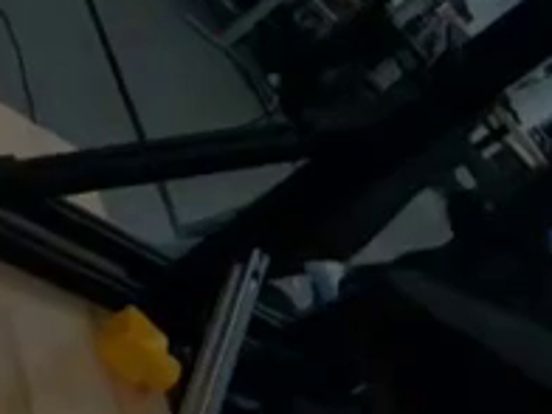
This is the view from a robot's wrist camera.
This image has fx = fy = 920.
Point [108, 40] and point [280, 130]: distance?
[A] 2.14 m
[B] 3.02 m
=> B
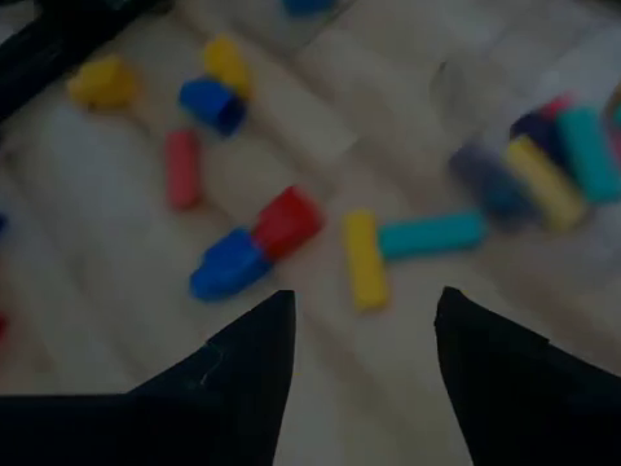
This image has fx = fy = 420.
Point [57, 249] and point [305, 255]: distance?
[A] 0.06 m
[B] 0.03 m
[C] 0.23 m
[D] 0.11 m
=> C
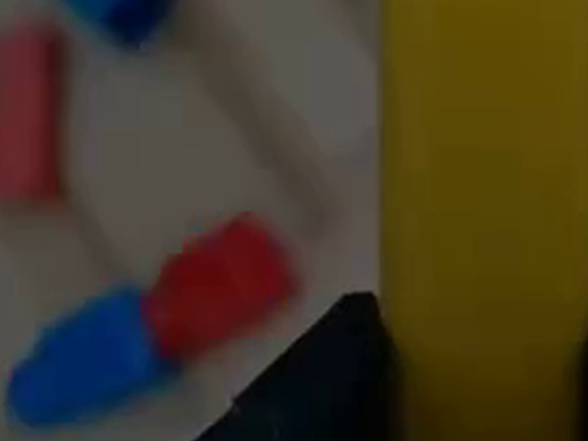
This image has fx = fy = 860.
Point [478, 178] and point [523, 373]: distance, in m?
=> 0.02 m
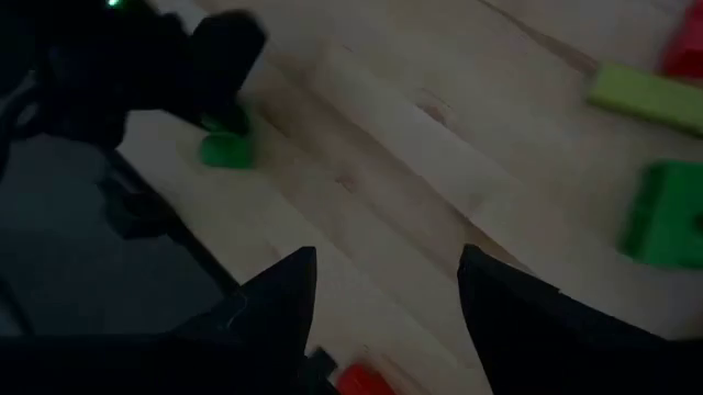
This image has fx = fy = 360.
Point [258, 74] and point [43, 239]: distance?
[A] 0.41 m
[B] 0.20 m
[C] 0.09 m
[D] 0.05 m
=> A
